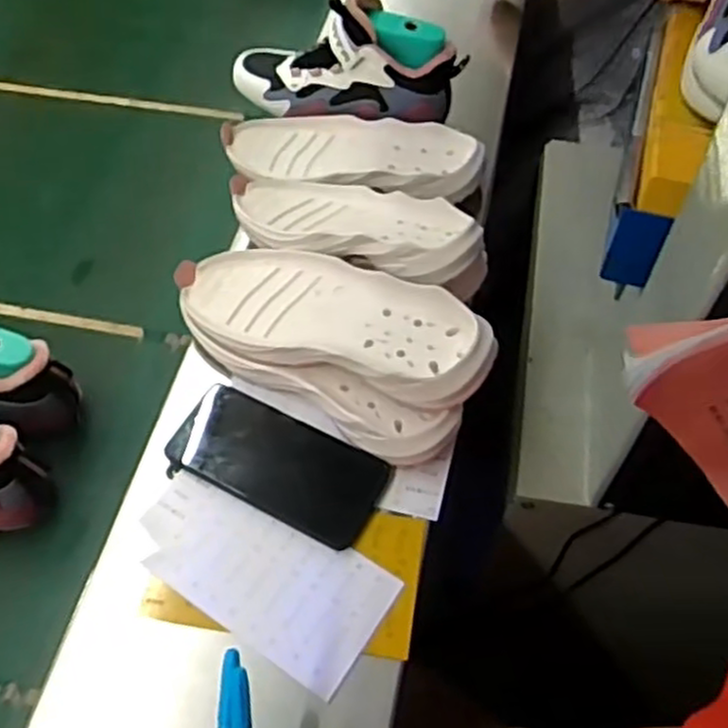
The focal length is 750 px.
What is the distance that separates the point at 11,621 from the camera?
22.04 inches

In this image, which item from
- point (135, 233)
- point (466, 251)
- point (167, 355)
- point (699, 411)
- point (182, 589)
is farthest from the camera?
point (135, 233)

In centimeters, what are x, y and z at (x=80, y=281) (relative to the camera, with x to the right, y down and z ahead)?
(-27.6, -8.1, 73.7)

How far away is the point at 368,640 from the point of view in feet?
1.70

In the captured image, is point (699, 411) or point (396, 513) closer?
point (699, 411)

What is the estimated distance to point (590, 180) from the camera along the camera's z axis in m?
0.75

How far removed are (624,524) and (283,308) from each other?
0.33 metres

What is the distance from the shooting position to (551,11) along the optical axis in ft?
3.32

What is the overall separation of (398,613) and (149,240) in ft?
1.48

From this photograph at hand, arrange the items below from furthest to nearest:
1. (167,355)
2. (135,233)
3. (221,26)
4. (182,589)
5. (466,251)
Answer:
1. (221,26)
2. (135,233)
3. (167,355)
4. (466,251)
5. (182,589)

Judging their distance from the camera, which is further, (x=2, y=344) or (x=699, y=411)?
(x=2, y=344)

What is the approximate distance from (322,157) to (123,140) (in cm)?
23.7

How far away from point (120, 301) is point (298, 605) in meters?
0.35

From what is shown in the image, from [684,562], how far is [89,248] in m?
0.65

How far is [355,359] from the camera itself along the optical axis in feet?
1.86

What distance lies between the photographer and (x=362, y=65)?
28.51 inches

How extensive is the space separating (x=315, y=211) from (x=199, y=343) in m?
0.16

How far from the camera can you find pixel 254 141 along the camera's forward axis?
758 mm

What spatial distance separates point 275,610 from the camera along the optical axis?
21.01 inches

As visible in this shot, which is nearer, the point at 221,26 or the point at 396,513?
the point at 396,513

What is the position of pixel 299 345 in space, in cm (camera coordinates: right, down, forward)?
(-5.0, -1.4, 58.8)

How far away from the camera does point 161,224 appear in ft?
2.54

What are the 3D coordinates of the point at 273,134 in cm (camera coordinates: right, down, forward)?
(-9.2, -23.3, 76.7)
